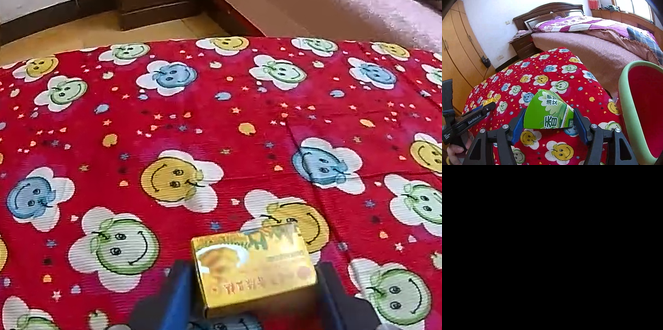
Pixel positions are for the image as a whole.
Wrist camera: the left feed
The camera is separated from the red smiley cloth located at (153, 127) by 18 cm.
